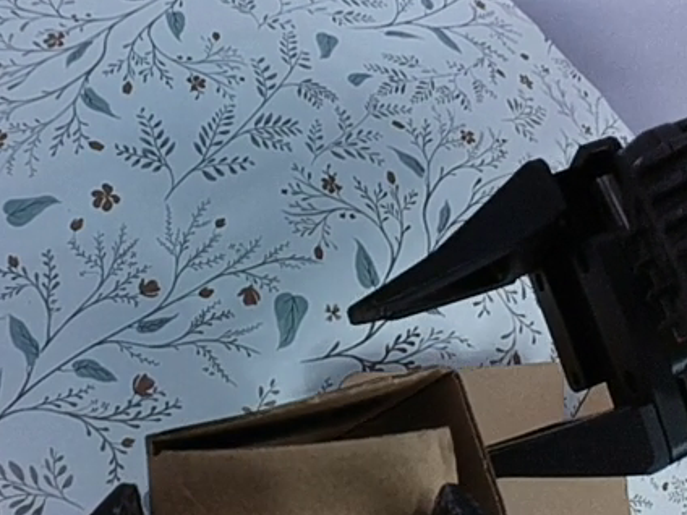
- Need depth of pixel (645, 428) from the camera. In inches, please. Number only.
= 5.2
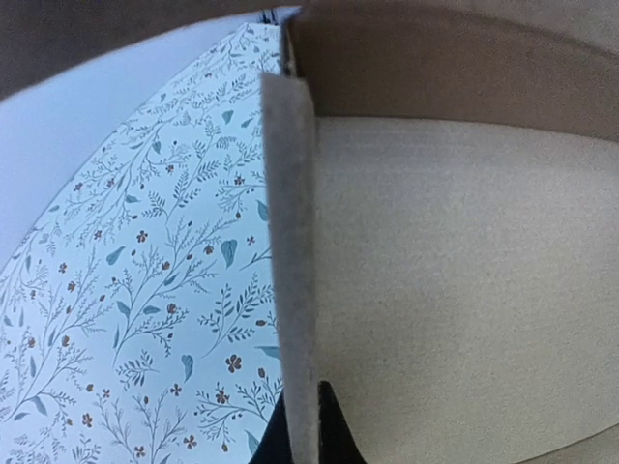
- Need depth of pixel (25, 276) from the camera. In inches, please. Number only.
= 14.7
